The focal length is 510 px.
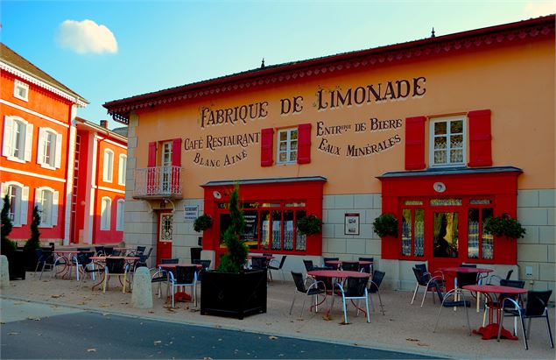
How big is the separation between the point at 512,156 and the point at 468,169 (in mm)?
1061

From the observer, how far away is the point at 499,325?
7.65m

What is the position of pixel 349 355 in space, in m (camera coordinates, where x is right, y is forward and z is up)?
(0.93, 6.57, -2.27)

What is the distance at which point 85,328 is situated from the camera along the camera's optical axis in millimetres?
7879

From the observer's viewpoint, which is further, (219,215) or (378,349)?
(219,215)

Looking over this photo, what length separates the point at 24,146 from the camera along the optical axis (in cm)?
2422

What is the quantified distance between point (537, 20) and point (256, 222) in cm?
947

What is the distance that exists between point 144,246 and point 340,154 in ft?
27.5

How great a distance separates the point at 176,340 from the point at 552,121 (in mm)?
9908

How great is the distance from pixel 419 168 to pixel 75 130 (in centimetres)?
2093

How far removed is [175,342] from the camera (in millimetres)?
7090

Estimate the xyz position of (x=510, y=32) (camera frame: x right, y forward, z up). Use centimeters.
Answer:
(558, 1221, 354)

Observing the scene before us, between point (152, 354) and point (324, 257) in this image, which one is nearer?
point (152, 354)

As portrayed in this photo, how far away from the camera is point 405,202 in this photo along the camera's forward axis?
44.4 ft

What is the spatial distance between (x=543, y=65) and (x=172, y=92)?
38.2 feet

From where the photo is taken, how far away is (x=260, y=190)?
15.9m

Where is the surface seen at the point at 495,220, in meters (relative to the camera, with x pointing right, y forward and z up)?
(5.06, 11.83, -0.94)

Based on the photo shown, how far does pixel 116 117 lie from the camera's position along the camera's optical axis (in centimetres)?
2031

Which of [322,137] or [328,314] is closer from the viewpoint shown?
[328,314]

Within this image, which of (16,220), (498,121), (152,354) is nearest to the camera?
(152,354)

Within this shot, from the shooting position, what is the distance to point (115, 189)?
3231 cm

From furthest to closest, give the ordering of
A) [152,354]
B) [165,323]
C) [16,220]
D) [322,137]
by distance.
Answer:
[16,220]
[322,137]
[165,323]
[152,354]

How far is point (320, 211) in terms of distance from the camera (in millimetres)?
14758
